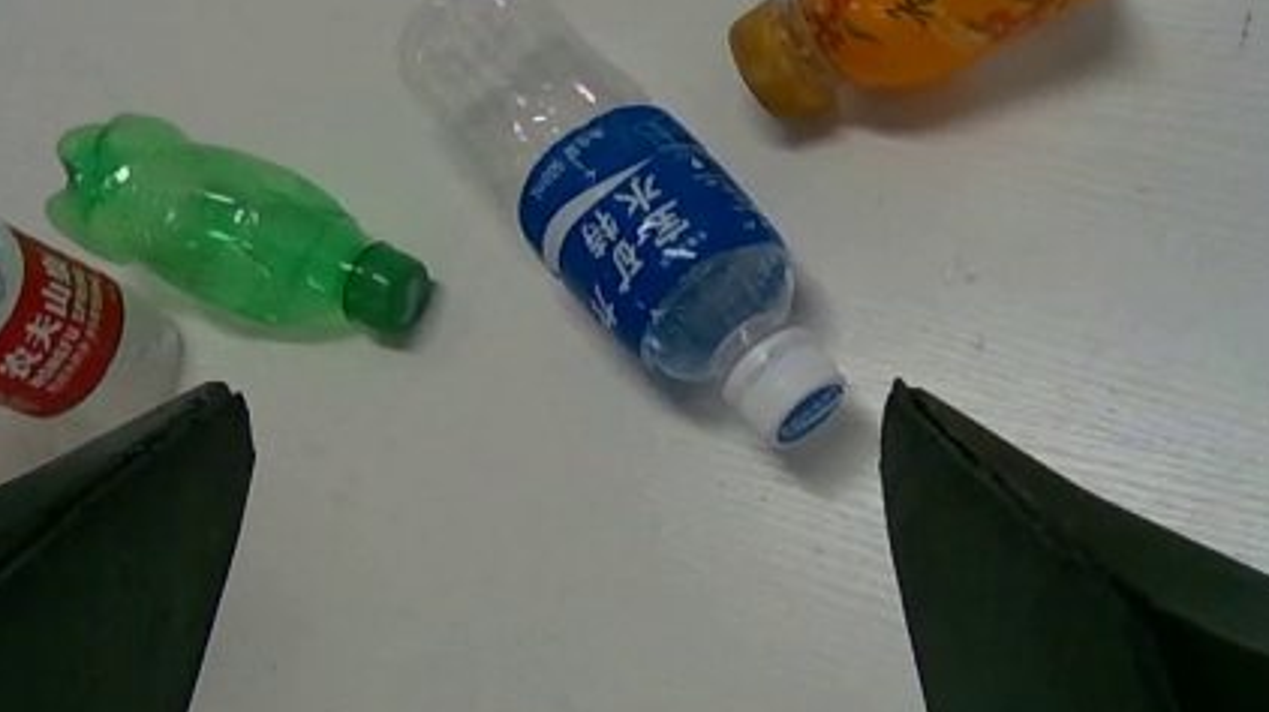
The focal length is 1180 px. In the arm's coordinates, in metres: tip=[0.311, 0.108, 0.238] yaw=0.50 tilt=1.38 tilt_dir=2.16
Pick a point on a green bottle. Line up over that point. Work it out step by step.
Green bottle: at (224, 223)
Where the gripper would land: (900, 670)
Gap right in the picture ≈ -0.227 m
Gap up in the picture ≈ 0.165 m
Picture right, in the arm's axes = (cos(yaw), sin(yaw)) = (cos(0.50), sin(0.50)) = (0.878, 0.479)
Picture up, in the arm's axes = (-sin(yaw), cos(yaw)) = (-0.479, 0.878)
Move = gap right × picture right + gap up × picture up = -0.227 × (0.878, 0.479) + 0.165 × (-0.479, 0.878) = (-0.278, 0.036) m
Goal = tip + move = (0.311, 0.108) + (-0.278, 0.036) = (0.033, 0.144) m
Distance to move = √((-0.278)² + 0.036²) = 0.280 m
Lined up to begin with (within 0.02 m)? 0.280 ≥ 0.02, so no
